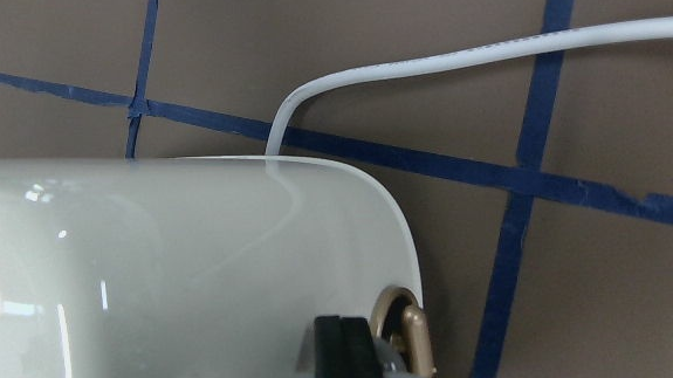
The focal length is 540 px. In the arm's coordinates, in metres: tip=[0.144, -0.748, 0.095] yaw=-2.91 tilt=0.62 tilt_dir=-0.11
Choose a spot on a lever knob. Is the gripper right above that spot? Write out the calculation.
Lever knob: at (406, 335)
Going straight down, the gripper lands at: (399, 328)
Offset right in the image ≈ 0.002 m
Offset up in the image ≈ -0.003 m
Image right, in the arm's axes = (cos(yaw), sin(yaw)) = (cos(-2.91), sin(-2.91)) = (-0.973, -0.230)
Image up, in the arm's axes = (-sin(yaw), cos(yaw)) = (0.230, -0.973)
Move = offset right × image right + offset up × image up = 0.002 × (-0.973, -0.230) + (-0.003) × (0.230, -0.973) = (-0.003, 0.002) m
Target = tip + move = (0.144, -0.748) + (-0.003, 0.002) = (0.141, -0.746) m
Distance to move = √((-0.003)² + 0.002²) = 0.004 m
Lined up (within 0.02 m)? 0.004 < 0.02, so yes
